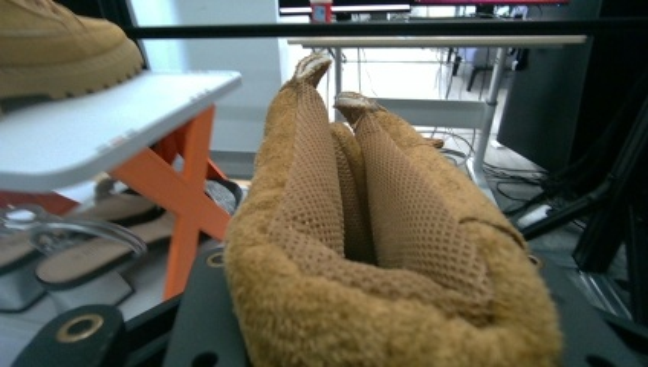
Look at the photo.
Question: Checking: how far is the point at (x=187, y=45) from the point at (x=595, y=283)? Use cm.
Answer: Best guess: 200.5 centimeters.

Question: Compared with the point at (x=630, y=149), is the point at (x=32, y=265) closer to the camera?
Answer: Yes.

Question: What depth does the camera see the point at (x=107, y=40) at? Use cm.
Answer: The camera is 36.4 centimeters from the point at (x=107, y=40).

